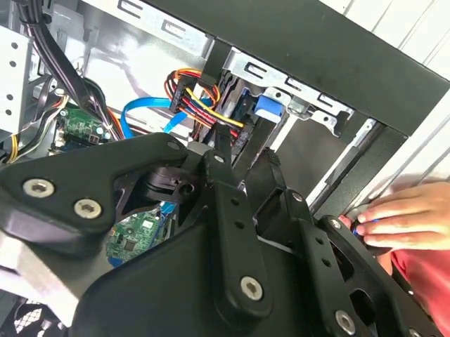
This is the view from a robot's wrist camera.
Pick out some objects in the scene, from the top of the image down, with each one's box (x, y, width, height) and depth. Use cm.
1. black cable bundle: [15, 0, 107, 140], 21.2 cm
2. silver metal bracket: [84, 0, 130, 58], 13.5 cm
3. silver metal bracket: [0, 26, 32, 108], 14.6 cm
4. silver metal bracket: [224, 48, 130, 68], 15.1 cm
5. multicolored power cable: [165, 68, 79, 69], 17.5 cm
6. black cable bundle: [32, 76, 21, 46], 23.4 cm
7. blue plastic latch: [255, 95, 29, 29], 17.3 cm
8. green circuit board: [62, 108, 44, 37], 32.1 cm
9. black cable bundle: [18, 108, 38, 48], 30.7 cm
10. green circuit board: [106, 209, 56, 53], 41.8 cm

